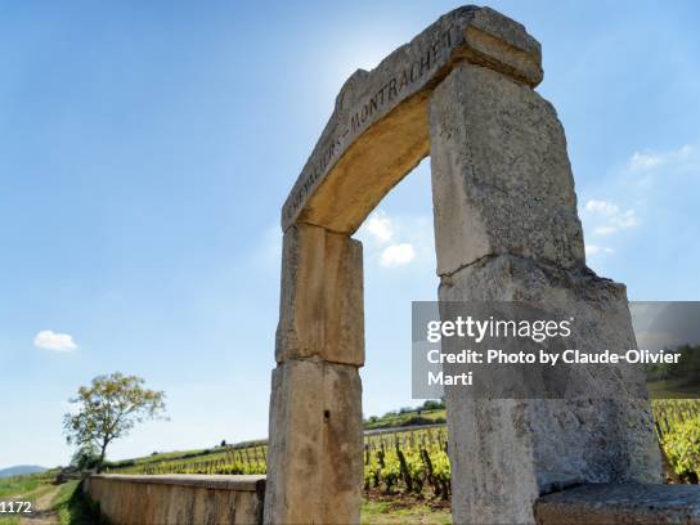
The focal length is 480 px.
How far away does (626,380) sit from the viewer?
2.08 metres

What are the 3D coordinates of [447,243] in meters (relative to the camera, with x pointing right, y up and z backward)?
(0.47, 0.09, -2.32)

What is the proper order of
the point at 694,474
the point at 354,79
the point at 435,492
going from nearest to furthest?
the point at 354,79, the point at 694,474, the point at 435,492

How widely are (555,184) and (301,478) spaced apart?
2844mm

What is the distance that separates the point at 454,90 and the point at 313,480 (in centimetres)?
305

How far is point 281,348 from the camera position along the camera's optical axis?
4208 millimetres

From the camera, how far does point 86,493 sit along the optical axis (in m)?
17.4

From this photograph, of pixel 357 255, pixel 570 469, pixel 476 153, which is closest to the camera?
pixel 570 469

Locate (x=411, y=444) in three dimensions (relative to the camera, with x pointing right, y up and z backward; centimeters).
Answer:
(224, -669, -1764)

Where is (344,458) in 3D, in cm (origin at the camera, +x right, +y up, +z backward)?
(-5, -168, -411)

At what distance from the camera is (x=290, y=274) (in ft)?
14.4

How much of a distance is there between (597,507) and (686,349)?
11.5 feet

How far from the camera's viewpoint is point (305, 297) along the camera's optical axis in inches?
170

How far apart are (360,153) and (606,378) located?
7.98 ft

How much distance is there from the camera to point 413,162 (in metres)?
3.96

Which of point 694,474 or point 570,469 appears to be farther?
point 694,474

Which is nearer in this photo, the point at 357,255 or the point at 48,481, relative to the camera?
the point at 357,255

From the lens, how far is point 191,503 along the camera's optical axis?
5175 millimetres

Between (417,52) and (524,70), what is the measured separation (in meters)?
0.66

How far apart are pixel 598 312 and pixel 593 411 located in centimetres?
47

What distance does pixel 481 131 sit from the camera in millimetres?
2309

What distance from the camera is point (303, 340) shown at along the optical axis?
163 inches

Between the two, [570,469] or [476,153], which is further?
[476,153]
